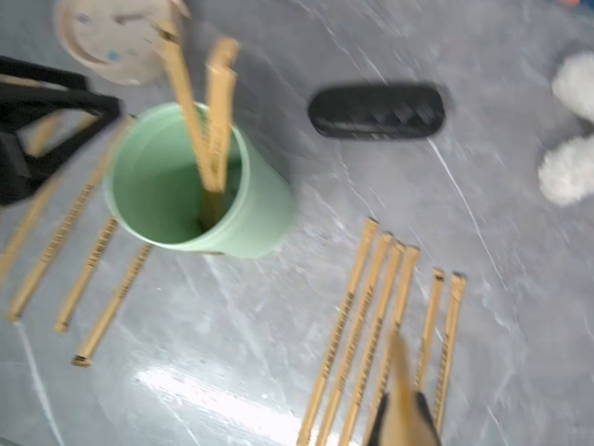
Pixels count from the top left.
In this image, the depth of the surface at column 180, row 36 is roughly 19 inches.
The surface at column 555, row 79 lies at a distance from the surface at column 525, row 195 of about 6 inches.
As the crow flies, the surface at column 180, row 36 to the surface at column 87, row 420 is 16 inches.
